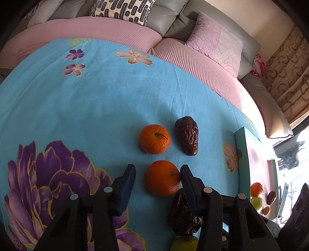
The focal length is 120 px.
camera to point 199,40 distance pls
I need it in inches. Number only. 18.7
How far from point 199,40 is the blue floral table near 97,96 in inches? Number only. 26.7
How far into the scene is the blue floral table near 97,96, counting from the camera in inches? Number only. 5.6
